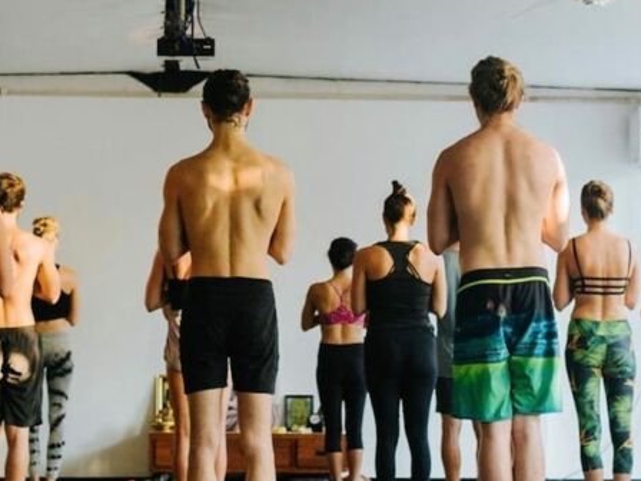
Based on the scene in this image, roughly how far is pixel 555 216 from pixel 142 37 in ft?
16.8

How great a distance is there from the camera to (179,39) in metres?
7.22

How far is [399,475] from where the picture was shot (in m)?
9.17

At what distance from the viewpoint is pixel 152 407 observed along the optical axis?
8938 mm

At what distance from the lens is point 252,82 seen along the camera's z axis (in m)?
9.53

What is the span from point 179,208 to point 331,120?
6188 millimetres

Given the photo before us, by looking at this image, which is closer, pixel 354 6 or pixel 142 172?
pixel 354 6

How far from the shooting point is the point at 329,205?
9576mm

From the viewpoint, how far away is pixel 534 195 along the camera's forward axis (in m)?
3.94

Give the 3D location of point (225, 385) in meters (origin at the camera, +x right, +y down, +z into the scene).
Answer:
(-0.32, 0.48, 3.52)

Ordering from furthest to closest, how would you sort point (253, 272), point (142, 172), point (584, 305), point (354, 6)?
point (142, 172)
point (354, 6)
point (584, 305)
point (253, 272)

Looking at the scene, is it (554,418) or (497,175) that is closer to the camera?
(497,175)

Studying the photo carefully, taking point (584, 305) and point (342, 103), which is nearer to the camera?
point (584, 305)

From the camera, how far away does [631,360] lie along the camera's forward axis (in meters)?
5.88

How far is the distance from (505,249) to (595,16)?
4.66 m

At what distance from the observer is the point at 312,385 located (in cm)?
927

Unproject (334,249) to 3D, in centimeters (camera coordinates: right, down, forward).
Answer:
(8, 6, 655)

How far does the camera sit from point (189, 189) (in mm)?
3588

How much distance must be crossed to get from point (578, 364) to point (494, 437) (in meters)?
2.14

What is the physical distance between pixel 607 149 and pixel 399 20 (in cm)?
289

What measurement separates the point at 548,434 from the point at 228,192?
6.61m

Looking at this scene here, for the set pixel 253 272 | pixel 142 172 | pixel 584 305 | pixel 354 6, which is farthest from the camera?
pixel 142 172

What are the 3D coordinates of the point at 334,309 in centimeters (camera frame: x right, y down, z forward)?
(8, 43, 664)
